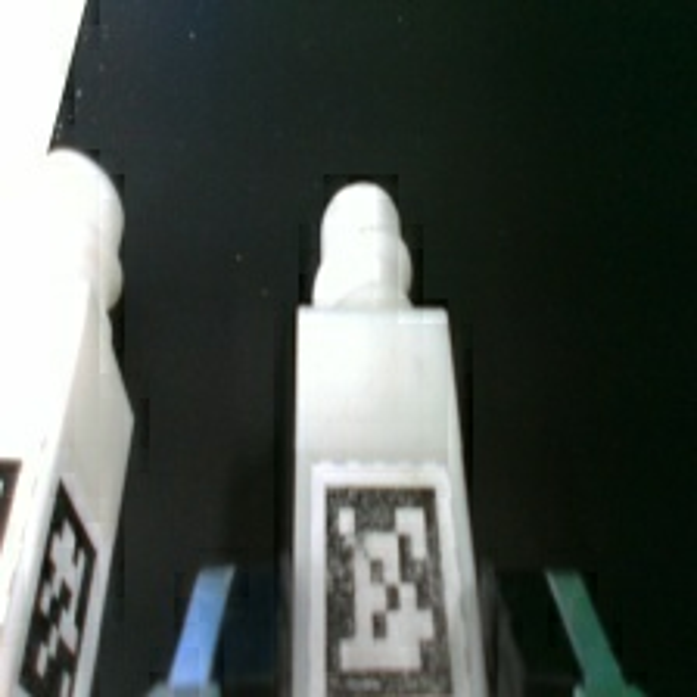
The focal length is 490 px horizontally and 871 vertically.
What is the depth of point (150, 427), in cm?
11.6
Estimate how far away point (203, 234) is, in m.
0.137
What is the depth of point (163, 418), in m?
0.117
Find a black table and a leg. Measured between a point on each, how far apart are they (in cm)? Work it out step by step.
Black table: pixel (546, 188), depth ≈ 15.4 cm
Leg: pixel (384, 406), depth ≈ 8.0 cm
Gap across the image ≈ 6.4 cm
Depth gap = 15.4 - 8.0 = 7.4 cm
Total distance = √(gap across the image² + depth gap²) = √(6.4² + 7.4²) = 9.8 cm
